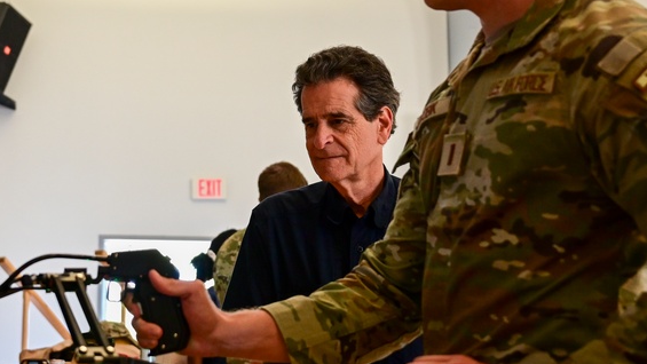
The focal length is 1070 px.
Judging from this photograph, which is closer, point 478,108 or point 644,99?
point 644,99

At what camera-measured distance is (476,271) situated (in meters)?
1.27

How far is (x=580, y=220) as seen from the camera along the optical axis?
1178 millimetres

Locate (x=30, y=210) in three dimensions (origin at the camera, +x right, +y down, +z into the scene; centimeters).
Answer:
(-195, 19, 702)

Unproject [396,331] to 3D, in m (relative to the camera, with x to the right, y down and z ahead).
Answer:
(0.10, 0.21, 1.51)

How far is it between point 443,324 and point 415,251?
6.9 inches

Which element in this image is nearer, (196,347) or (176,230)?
(196,347)

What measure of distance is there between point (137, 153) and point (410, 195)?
5882 mm

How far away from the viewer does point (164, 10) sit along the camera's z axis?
745 centimetres

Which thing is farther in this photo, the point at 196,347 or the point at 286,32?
the point at 286,32

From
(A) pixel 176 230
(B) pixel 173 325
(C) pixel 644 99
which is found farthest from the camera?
(A) pixel 176 230

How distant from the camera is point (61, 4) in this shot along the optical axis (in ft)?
23.9

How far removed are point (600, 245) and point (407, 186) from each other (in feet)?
1.40

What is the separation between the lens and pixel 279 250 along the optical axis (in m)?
2.32

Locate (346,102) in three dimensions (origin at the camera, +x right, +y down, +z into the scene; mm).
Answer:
(54, -188, 2515)

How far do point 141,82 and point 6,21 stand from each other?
3.34 ft

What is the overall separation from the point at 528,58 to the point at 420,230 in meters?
0.33

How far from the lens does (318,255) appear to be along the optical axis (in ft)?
7.60

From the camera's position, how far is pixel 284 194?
2.43 m

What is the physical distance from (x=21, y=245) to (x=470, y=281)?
241 inches

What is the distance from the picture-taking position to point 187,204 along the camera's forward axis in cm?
725

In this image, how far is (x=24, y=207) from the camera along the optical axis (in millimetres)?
7012

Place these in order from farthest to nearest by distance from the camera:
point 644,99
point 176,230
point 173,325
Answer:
1. point 176,230
2. point 173,325
3. point 644,99
